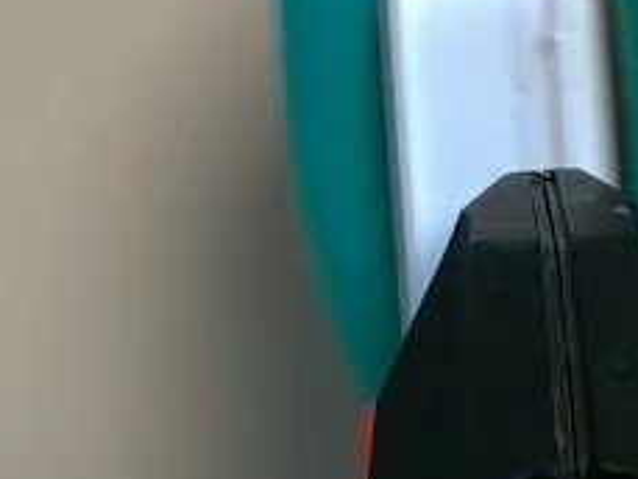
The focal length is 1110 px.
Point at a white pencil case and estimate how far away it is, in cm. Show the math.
Location: (494, 84)
Edge pixels: (387, 99), (612, 83)
Size in the image = √((612 - 387)² + (99 - 83)²) = 226 px
Real size ≈ 2.9 cm
Distance = focal length · real size / size in the image = 1110 · 2.9 / 226 = 14.2 cm
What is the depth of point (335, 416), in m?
0.304
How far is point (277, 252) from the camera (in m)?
0.334
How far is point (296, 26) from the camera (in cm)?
15.3
